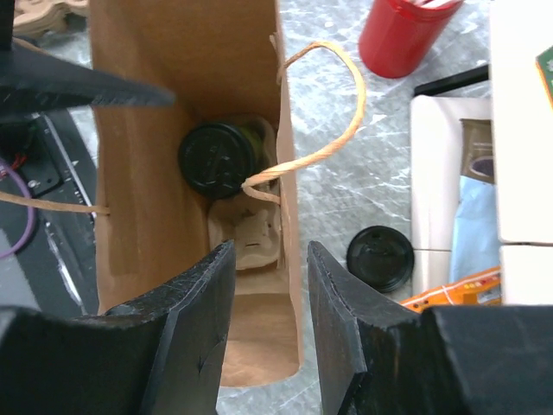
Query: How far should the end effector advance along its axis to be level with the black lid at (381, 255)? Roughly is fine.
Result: 169 mm
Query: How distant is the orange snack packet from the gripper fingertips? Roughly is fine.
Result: 364 mm
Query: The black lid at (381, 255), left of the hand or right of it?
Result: right
